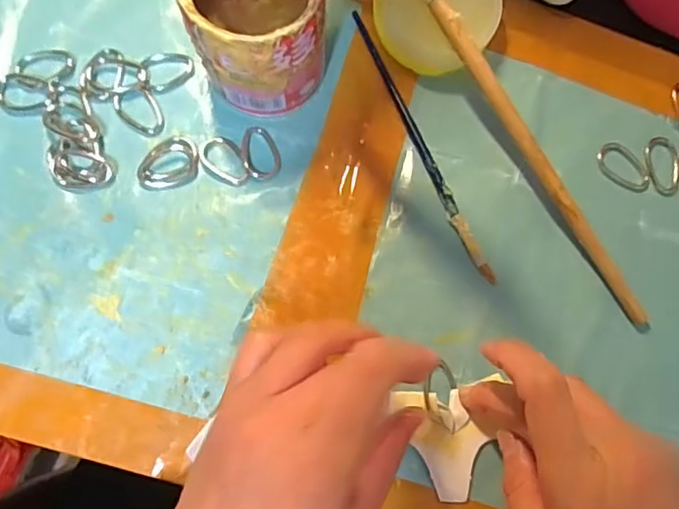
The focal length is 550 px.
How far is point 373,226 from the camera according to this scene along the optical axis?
0.30 metres

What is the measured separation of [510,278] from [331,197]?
0.353 ft

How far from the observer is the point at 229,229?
296 millimetres

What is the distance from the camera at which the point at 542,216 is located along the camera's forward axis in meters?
0.30

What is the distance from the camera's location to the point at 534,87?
1.043ft

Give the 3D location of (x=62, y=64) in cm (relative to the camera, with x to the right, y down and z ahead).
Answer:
(-14.0, -9.6, 31.1)

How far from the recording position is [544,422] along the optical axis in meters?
0.21

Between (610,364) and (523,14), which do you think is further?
(523,14)

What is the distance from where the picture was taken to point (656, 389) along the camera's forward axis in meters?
0.29

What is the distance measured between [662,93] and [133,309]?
32.5 cm

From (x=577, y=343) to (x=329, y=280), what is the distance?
0.14m

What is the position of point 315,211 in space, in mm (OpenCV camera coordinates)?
(-11, -22, 300)

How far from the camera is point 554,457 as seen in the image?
202 mm

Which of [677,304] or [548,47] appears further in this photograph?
[548,47]

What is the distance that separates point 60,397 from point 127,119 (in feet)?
0.48

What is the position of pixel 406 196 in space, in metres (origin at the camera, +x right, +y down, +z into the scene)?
(0.038, -0.031, 0.306)

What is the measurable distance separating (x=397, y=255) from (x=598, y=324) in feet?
0.39

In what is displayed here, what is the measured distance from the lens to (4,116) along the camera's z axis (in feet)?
1.01

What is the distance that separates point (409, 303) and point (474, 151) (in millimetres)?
94

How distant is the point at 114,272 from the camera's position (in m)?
0.29
